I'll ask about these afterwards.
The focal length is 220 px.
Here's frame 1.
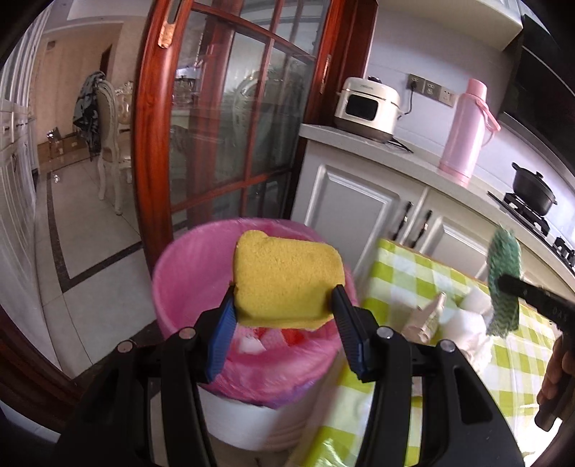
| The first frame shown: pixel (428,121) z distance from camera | 809 millimeters. |
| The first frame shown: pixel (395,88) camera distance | 821 millimeters. |
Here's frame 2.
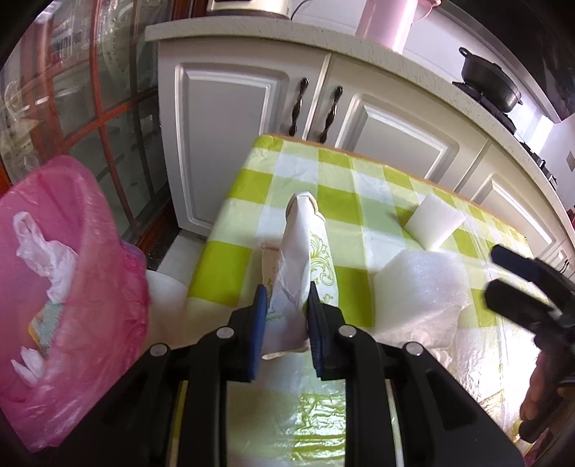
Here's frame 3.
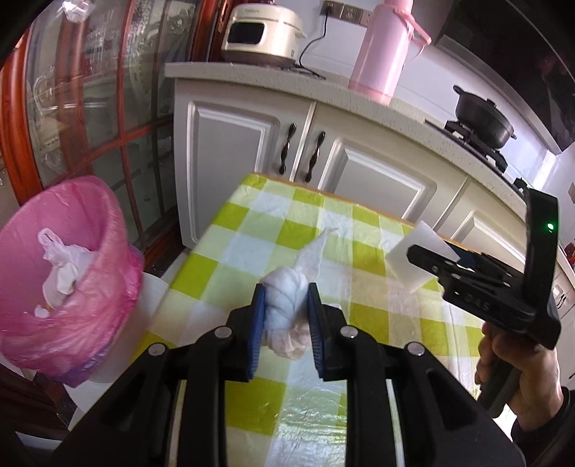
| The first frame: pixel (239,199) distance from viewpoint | 737 millimeters. |
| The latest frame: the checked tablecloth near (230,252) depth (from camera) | 272 millimeters. |
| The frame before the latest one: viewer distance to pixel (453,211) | 191 millimeters. |
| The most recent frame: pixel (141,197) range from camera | 704 millimeters. |
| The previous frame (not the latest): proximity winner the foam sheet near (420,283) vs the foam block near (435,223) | The foam sheet. |
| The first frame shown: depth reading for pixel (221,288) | 371 millimeters. |
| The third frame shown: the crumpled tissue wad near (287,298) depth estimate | 102 millimeters. |
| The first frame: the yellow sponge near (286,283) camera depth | 112 millimeters. |
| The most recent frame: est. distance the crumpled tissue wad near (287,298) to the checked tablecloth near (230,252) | 185 millimeters. |
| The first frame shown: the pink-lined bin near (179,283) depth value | 268 millimeters. |
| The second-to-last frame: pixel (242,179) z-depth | 250 millimeters. |
